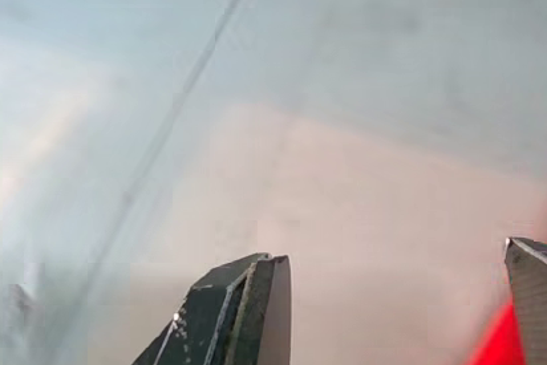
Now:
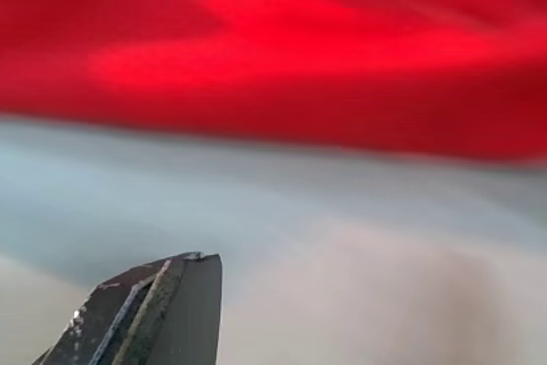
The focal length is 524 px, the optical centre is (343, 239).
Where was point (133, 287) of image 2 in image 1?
on the gripper
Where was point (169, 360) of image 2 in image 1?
on the gripper
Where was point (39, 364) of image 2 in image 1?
on the gripper
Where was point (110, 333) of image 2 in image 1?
on the gripper
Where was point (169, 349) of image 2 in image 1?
on the gripper
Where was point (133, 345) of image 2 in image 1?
on the gripper
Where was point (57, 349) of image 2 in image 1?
on the gripper
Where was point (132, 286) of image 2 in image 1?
on the gripper
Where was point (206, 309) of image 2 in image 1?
on the gripper
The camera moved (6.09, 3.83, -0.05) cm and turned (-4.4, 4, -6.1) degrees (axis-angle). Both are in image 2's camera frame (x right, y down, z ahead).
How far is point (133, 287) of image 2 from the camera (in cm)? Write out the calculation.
In image 1: it moves with the camera, so can't triangulate
Depth by eye ≈ 7.7 cm
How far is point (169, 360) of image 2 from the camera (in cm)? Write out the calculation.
In image 1: it moves with the camera, so can't triangulate
Depth by eye ≈ 6.9 cm
